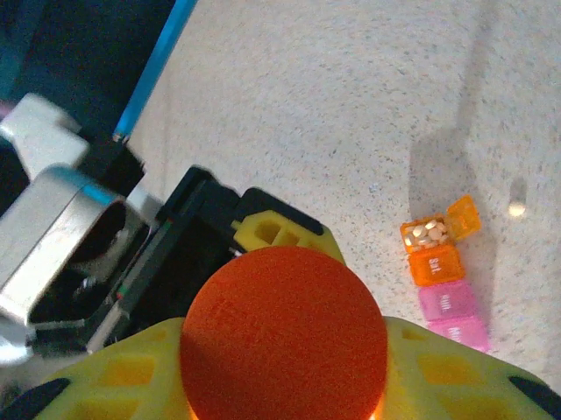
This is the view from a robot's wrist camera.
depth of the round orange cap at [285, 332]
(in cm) roughly 7.4 cm
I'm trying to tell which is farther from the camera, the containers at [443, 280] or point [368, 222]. point [368, 222]
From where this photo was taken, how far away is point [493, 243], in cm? roughly 28.3 cm
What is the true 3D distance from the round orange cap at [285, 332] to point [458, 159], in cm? roughly 29.4 cm
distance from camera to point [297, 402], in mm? roughly 68 mm
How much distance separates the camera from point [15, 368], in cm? roughly 69.5 cm
